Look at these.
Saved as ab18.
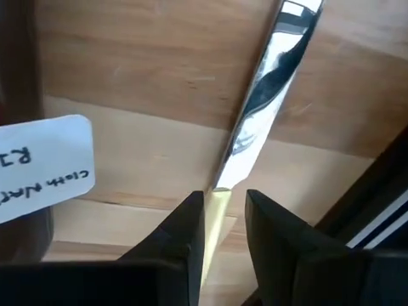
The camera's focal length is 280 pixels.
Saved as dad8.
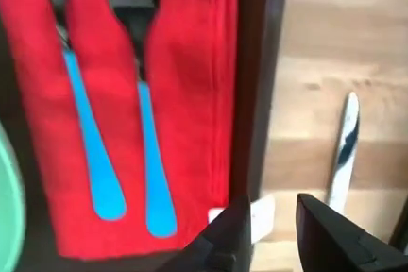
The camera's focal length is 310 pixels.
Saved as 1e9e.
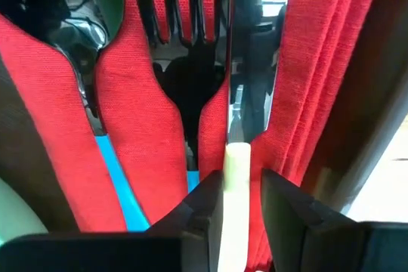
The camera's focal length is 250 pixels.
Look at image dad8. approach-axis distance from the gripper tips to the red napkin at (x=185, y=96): 3.3 in
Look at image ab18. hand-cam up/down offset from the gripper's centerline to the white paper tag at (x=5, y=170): Up 1.0 in
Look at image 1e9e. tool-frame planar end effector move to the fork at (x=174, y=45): Left 0.9 in; up 2.2 in
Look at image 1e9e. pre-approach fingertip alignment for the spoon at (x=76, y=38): Left 2.2 in; up 2.3 in
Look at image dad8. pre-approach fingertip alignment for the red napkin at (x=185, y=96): Left 1.7 in; up 1.0 in
